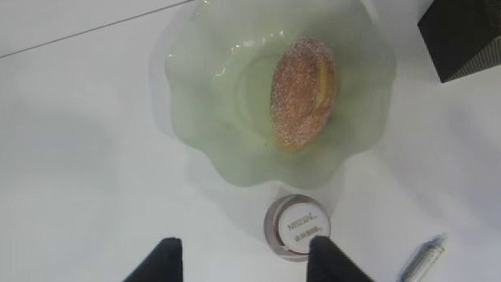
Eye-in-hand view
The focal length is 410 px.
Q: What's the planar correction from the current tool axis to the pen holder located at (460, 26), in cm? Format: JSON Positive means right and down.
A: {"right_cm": 19.4, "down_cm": -5.2}
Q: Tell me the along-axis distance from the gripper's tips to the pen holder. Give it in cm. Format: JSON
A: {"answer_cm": 28.4}
